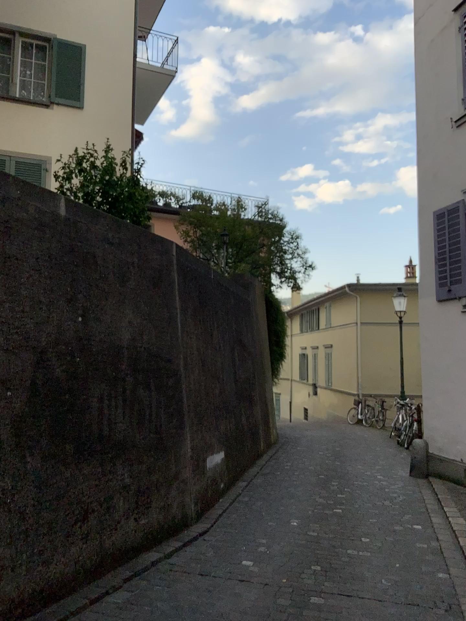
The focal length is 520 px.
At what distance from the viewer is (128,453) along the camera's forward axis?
417 centimetres

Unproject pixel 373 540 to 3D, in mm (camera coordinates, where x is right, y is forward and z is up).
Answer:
(1237, 4613, -2057)

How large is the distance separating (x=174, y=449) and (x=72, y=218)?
7.56ft

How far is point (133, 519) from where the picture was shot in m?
4.10

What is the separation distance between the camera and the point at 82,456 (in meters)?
3.64

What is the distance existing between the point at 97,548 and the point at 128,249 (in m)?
2.33

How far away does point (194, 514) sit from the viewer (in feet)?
16.3

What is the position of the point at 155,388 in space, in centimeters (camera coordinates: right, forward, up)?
(-70, 466, -71)

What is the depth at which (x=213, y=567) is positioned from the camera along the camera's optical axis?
12.8ft

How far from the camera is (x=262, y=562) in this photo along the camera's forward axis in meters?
4.03

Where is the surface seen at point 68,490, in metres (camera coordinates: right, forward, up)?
(-1.10, 3.44, -1.20)

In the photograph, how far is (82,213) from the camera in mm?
3994

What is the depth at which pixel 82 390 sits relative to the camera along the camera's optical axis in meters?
3.71

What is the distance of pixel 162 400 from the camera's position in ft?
15.6

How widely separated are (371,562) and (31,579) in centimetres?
254
